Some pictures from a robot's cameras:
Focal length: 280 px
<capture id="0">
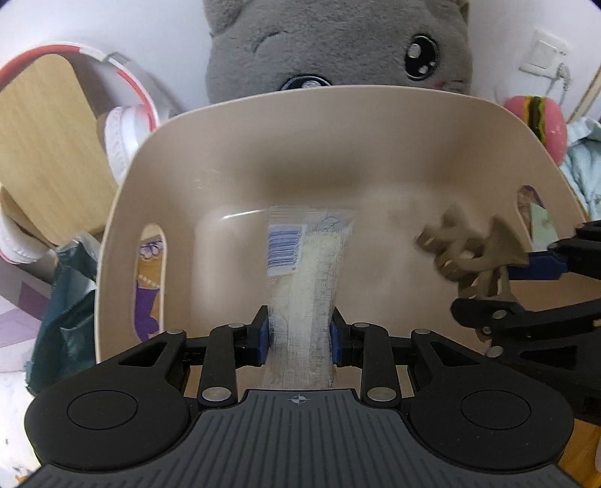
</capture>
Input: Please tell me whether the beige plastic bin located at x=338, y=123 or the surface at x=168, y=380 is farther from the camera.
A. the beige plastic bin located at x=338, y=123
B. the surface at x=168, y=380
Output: A. the beige plastic bin located at x=338, y=123
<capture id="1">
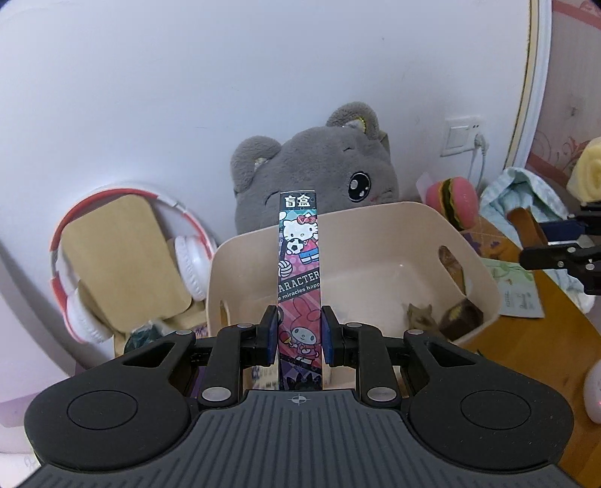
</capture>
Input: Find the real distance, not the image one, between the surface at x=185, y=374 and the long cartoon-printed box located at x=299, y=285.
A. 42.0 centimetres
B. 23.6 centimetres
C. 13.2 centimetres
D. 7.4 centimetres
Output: D. 7.4 centimetres
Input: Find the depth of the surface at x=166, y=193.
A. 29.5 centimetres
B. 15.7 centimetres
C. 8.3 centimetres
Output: A. 29.5 centimetres
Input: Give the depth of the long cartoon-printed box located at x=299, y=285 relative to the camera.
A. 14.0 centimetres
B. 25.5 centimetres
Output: A. 14.0 centimetres
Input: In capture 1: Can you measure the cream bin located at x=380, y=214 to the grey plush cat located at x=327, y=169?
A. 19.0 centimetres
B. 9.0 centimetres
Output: B. 9.0 centimetres
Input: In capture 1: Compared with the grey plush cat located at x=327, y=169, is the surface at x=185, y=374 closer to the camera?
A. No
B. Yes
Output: B. Yes
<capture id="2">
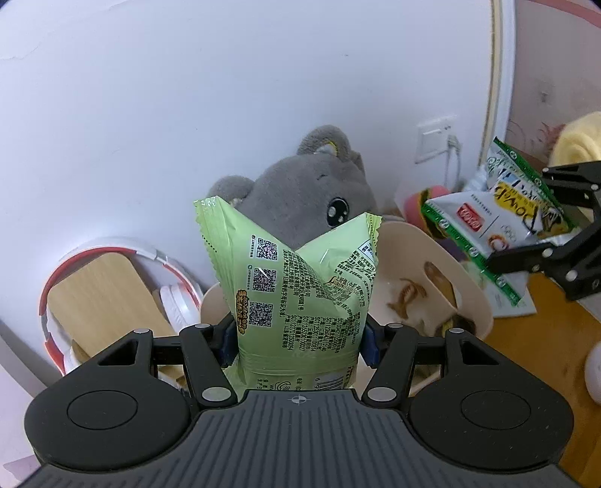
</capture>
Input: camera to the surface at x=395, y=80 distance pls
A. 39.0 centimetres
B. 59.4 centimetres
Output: A. 39.0 centimetres
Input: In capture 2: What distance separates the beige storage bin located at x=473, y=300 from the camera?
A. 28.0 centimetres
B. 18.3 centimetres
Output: A. 28.0 centimetres
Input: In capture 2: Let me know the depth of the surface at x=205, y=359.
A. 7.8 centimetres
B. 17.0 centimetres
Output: A. 7.8 centimetres
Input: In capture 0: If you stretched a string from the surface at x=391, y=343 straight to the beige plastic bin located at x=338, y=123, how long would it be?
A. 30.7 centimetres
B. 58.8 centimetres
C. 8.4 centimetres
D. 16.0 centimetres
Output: D. 16.0 centimetres
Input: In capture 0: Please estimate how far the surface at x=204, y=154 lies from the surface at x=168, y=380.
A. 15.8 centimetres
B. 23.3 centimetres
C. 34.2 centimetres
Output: A. 15.8 centimetres
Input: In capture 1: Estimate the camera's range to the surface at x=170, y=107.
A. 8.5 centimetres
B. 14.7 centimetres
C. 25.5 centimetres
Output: C. 25.5 centimetres
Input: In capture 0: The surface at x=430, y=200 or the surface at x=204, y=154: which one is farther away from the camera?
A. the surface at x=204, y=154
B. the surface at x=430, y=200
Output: B. the surface at x=430, y=200
